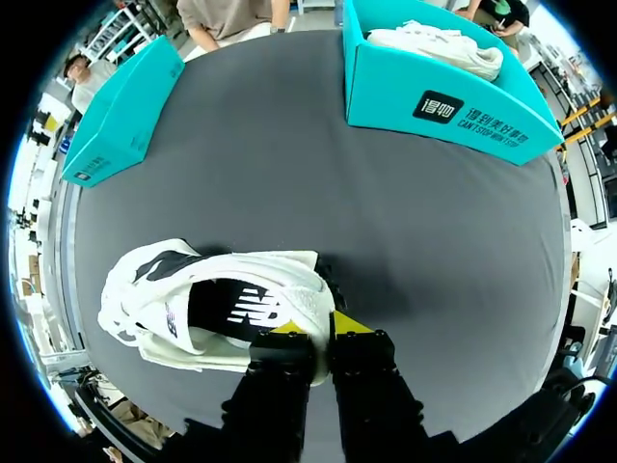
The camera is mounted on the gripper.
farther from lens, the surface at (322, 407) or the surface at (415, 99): The surface at (322, 407).
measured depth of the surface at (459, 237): 0.239 m.
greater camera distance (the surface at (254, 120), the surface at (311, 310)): The surface at (254, 120).
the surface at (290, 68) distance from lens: 0.267 m.
